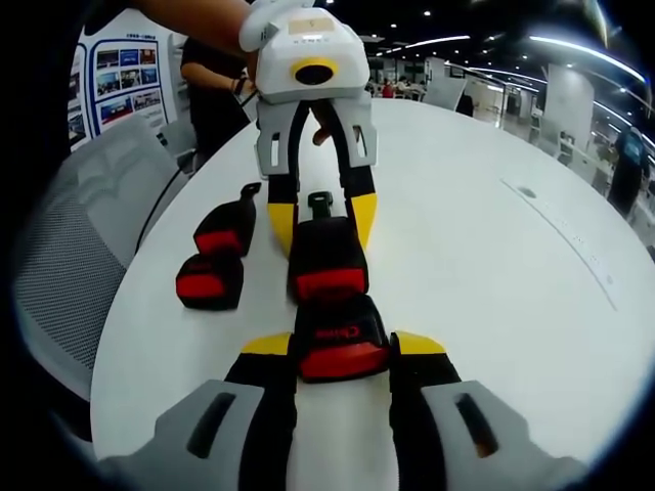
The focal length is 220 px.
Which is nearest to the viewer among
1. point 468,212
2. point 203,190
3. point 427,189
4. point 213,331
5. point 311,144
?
point 213,331

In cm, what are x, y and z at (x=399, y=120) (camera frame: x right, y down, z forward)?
(22.1, -40.4, 62.5)

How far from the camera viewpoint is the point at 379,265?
17.0cm

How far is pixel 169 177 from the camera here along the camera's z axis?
32.4 cm

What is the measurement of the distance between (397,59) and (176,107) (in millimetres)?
5534

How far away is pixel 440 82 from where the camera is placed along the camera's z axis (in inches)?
47.97

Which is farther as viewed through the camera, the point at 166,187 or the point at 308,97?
the point at 166,187

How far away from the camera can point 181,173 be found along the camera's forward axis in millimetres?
356

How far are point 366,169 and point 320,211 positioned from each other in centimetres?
7.2

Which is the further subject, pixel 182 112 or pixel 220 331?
pixel 182 112

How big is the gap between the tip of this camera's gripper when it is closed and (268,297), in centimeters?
6.3

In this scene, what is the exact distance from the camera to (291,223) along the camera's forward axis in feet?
0.55

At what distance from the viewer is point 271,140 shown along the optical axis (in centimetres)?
14.8

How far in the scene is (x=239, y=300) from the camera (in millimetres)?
151

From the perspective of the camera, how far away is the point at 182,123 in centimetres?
167.5

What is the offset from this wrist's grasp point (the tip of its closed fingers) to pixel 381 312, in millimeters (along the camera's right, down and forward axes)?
(28, -13, 13)

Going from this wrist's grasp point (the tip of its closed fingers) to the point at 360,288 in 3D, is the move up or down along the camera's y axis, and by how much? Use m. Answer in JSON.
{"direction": "up", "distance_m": 0.031}

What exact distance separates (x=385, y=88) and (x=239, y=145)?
5.10 metres

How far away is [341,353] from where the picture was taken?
96 millimetres

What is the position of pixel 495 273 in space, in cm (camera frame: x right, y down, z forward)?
(14.2, 2.9, 14.9)

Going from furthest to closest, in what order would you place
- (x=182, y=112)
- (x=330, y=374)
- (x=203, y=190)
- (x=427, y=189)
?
(x=182, y=112), (x=203, y=190), (x=427, y=189), (x=330, y=374)

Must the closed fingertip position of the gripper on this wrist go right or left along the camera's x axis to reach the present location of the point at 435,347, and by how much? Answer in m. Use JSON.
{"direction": "right", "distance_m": 0.043}

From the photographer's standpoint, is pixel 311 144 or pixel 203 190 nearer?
pixel 203 190

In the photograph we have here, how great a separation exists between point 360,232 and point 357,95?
0.366 feet

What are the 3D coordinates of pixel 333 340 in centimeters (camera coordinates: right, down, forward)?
(0.0, 5.0, 10.1)

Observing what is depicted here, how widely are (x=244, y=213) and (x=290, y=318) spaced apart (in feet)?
0.36

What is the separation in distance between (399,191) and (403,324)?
0.17 metres
